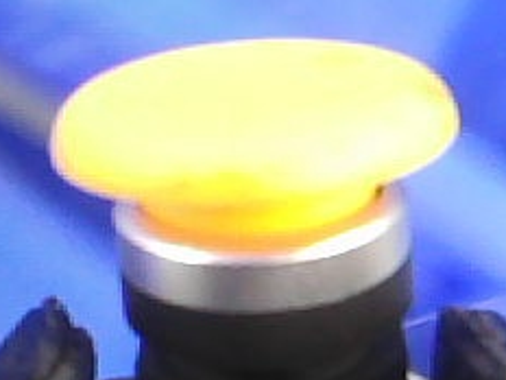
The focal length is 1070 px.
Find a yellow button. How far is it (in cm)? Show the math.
Pixel: (245, 145)
Edge pixels: (51, 144), (450, 144)
Span in pixels = 450 − 51 = 399 px
True span ≈ 3.5 cm
Depth = focal length × true span ÷ span in pixels = 1070 × 3.5 ÷ 399 = 9.4 cm
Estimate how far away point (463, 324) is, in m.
0.101
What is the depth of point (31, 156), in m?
0.329
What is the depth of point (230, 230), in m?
0.091
